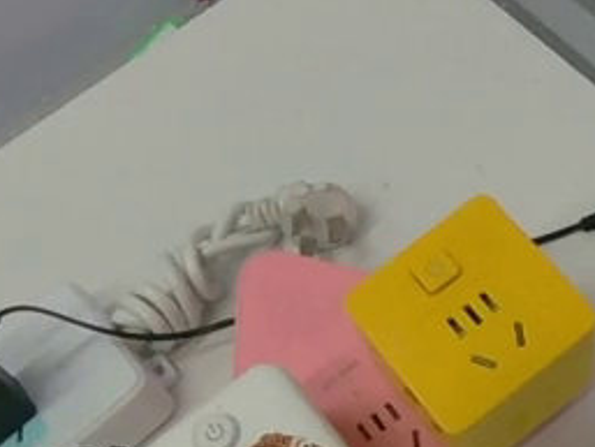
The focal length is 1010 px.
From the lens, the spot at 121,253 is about 0.505 m away.
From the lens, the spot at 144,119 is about 0.559 m away.
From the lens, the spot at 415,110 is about 0.492 m away.
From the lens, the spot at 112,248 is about 0.508 m away.
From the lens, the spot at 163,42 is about 0.590 m away.
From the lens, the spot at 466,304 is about 0.306 m away.
